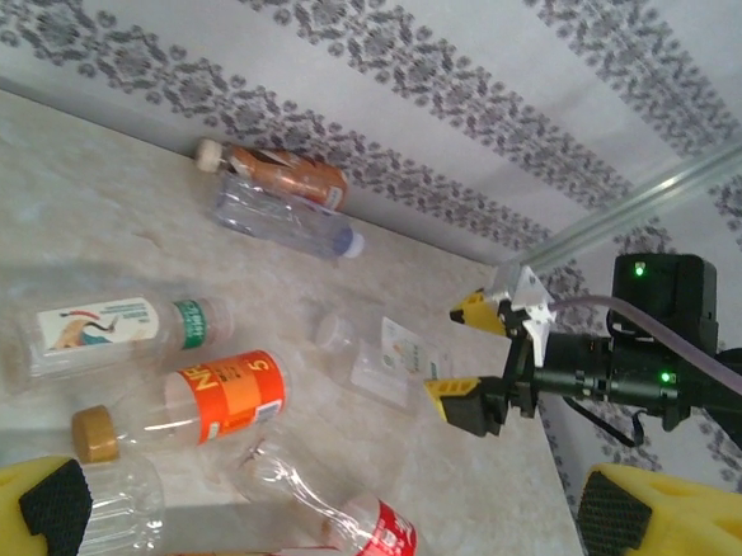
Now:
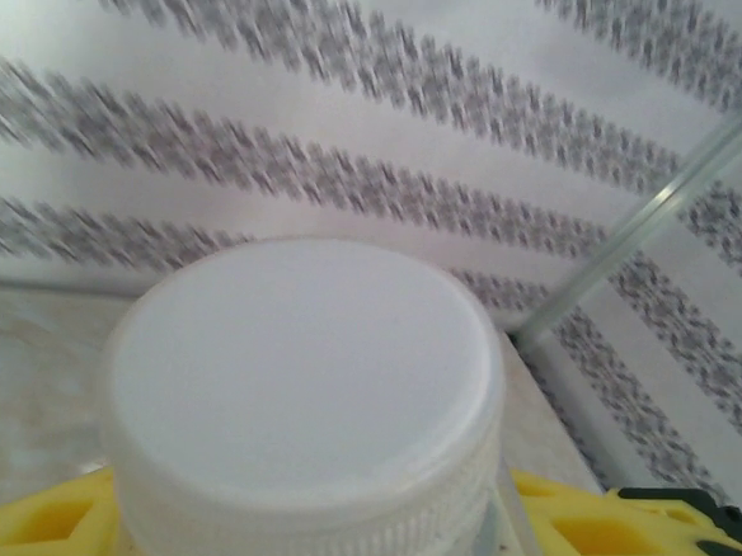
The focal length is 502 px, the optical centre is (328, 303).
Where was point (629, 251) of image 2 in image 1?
[645, 216]
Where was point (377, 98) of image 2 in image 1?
out of view
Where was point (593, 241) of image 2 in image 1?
[614, 197]
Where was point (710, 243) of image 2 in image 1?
[733, 226]
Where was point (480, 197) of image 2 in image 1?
[530, 114]
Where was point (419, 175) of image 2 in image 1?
[479, 68]
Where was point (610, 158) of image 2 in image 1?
[675, 107]
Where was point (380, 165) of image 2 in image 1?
[443, 42]
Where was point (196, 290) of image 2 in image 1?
moved
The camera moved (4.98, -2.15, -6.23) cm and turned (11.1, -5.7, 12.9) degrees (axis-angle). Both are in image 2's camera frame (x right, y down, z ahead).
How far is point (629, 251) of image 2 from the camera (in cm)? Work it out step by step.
Match in image 1: (645, 216)
Lens distortion: small
Corrected for the turn = (645, 216) rotated by (-11.1, 5.7, -12.9) degrees = (690, 234)
Parallax in x = 690 - 629 = 61 px
Pixels from centre = 690 - 328 = 362 px
Depth = (focal length × move right - pixels from centre × move ahead) / parallax = (502 × 4.98 - 362 × (-6.23)) / 61 = (2499.96 - (-2255.26)) / 61 = 4755.22 / 61 = 78.0 cm
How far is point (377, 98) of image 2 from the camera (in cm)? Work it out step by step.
Match in image 1: out of view, so can't triangulate
Estimated depth ≈ 49.6 cm
